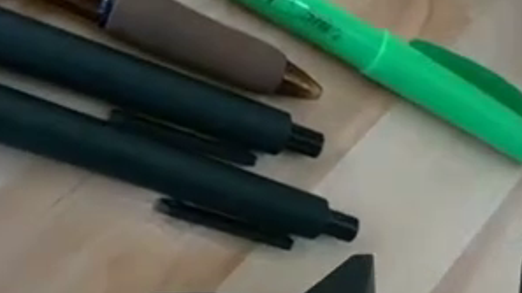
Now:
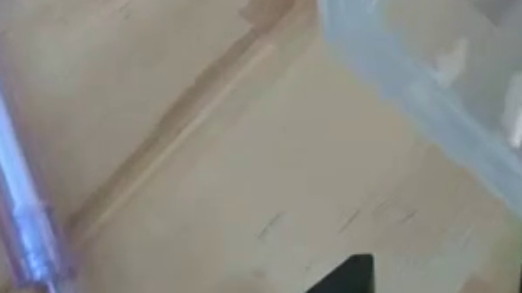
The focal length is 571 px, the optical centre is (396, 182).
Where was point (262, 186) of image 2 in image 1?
out of view
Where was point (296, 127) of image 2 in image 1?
out of view
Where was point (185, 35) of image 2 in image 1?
out of view
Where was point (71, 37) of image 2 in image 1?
out of view
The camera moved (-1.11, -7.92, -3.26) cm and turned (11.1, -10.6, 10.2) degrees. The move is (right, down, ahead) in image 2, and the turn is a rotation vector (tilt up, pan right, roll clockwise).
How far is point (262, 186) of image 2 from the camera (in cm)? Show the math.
Match in image 1: out of view, so can't triangulate
Depth ≈ 17.0 cm
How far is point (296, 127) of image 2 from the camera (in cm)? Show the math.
Match in image 1: out of view, so can't triangulate
Depth ≈ 17.8 cm
